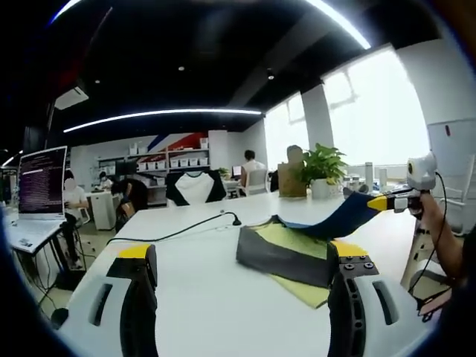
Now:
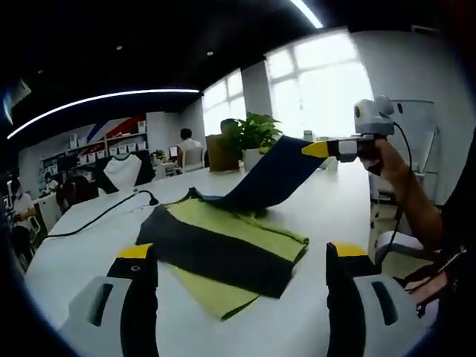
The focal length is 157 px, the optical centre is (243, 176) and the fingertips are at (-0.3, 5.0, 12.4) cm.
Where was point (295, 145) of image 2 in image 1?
[363, 198]
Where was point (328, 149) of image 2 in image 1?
[387, 204]
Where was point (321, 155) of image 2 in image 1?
[381, 209]
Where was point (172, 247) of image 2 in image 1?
[272, 263]
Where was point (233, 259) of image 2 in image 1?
[321, 272]
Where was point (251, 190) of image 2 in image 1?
[330, 225]
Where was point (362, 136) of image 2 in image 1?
[412, 191]
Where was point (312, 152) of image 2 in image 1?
[375, 206]
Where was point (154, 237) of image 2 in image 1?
[255, 255]
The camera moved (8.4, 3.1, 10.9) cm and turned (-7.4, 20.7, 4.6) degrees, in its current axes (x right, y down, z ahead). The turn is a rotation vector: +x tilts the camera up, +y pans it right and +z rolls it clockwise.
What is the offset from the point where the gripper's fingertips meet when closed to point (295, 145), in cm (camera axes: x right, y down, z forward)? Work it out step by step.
Same point in image 1: (363, 198)
Lens distortion: too large to triangulate
Depth ≈ 26.3 cm
Right of the camera ≈ 9.3 cm
Down from the camera ≈ -5.5 cm
Offset = (right, down, depth) − fingertips = (9.3, -5.5, 26.3) − (-0.3, 5.0, 12.4) = (9.6, -10.5, 13.9) cm
Between the fingers? no
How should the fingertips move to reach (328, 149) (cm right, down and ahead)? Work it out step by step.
Same point in image 1: (387, 204)
Lens distortion: too large to triangulate
Depth ≈ 22.4 cm
Right of the camera ≈ 13.8 cm
Down from the camera ≈ -4.4 cm
Offset = (right, down, depth) − fingertips = (13.8, -4.4, 22.4) − (-0.3, 5.0, 12.4) = (14.1, -9.4, 10.0) cm
Between the fingers? no
